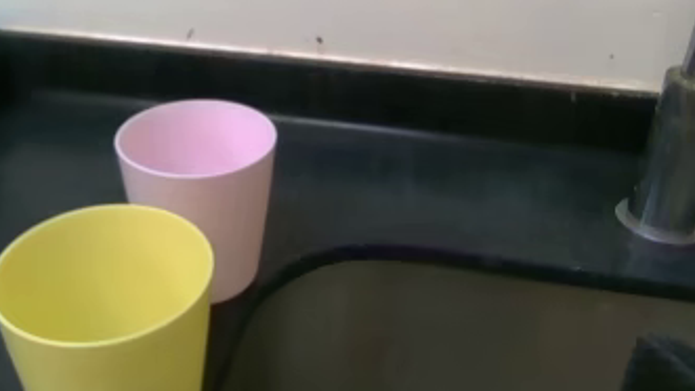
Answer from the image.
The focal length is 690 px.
<question>If the gripper moves left in the camera's view, relative to the pink cup at 196,146 is it heading away from it or toward it?
A) away from it
B) toward it</question>
<answer>B</answer>
<question>Without any mirroring error, which side of the gripper does the pink cup at 196,146 show up on in the camera image, left or right?
A) left
B) right</question>
<answer>A</answer>
